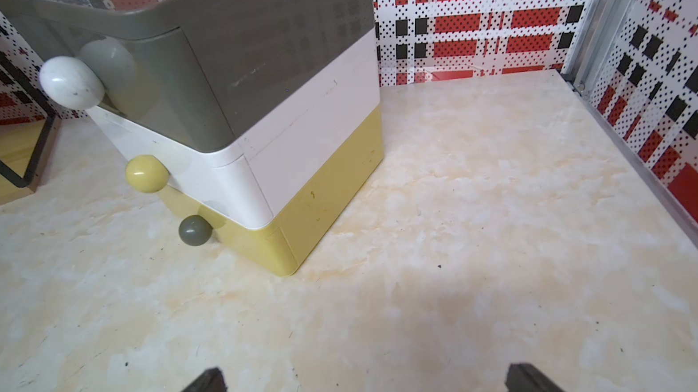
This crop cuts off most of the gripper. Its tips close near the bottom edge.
the grey ball knob at column 195, row 229 left or right of hand:
left
gripper advance to level with the grey ball knob at column 195, row 229:
18.9 centimetres
